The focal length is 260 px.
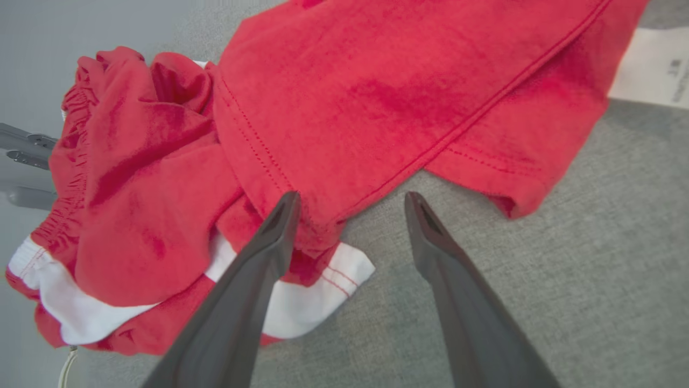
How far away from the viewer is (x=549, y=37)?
0.334 feet

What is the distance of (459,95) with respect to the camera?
0.112 m

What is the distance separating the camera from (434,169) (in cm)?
11.8

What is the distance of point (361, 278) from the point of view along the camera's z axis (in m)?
0.112

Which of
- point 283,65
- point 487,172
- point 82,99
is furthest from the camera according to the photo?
point 82,99

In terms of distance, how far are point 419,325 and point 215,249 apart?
104 mm

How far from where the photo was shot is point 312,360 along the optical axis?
0.389ft

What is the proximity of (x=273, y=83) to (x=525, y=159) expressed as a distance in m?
0.116

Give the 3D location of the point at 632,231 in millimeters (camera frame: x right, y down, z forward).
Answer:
(109, 17, 94)

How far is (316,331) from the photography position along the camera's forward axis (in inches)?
4.76

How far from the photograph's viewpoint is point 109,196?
0.145m

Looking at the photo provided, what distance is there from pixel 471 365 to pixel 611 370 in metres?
0.080

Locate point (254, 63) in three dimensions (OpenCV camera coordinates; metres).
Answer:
(-0.045, -0.060, 0.130)

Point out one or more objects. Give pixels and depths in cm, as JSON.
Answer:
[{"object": "garment", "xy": [350, 97], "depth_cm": 12.1}]

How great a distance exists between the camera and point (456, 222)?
0.371 feet

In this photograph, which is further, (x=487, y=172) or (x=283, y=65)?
(x=283, y=65)

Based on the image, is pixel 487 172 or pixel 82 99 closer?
pixel 487 172

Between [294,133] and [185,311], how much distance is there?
10.8cm
